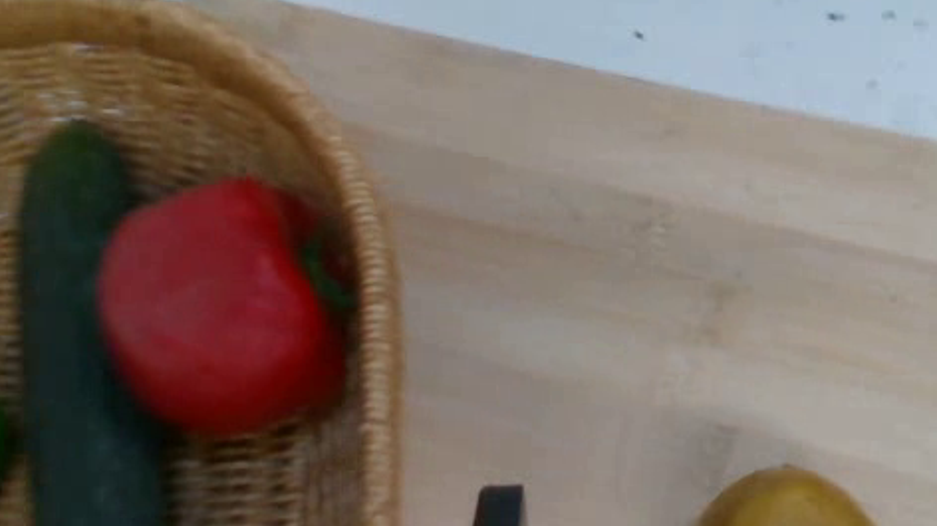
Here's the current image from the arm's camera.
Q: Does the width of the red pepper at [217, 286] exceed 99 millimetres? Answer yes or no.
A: no
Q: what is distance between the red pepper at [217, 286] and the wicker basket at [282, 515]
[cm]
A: About 8.3 centimetres, straight-line.
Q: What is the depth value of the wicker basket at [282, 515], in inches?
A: Estimated at 14.9 inches.
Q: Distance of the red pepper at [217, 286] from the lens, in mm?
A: 336 millimetres.
